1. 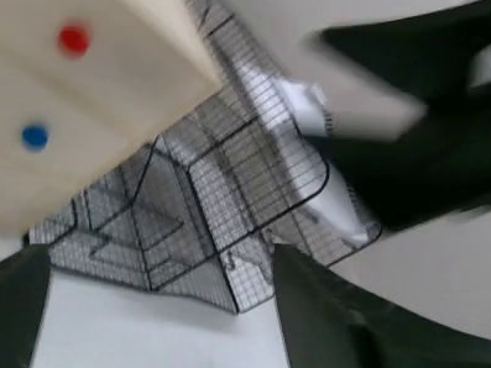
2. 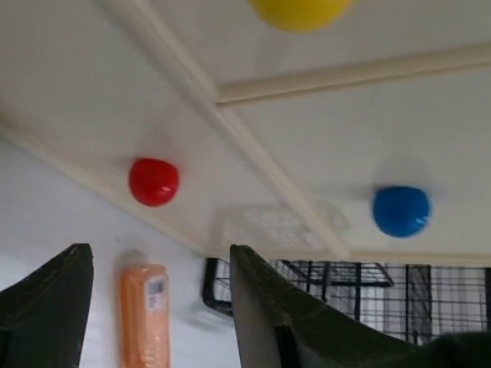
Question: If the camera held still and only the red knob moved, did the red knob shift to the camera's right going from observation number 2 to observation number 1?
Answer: no

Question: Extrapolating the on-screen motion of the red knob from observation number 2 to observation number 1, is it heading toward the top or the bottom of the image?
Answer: the top

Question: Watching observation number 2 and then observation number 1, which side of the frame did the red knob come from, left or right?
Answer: right

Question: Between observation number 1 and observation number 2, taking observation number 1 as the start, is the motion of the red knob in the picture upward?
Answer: no

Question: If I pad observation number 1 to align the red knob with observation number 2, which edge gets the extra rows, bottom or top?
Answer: top

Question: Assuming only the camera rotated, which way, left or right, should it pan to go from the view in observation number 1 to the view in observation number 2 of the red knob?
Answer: left

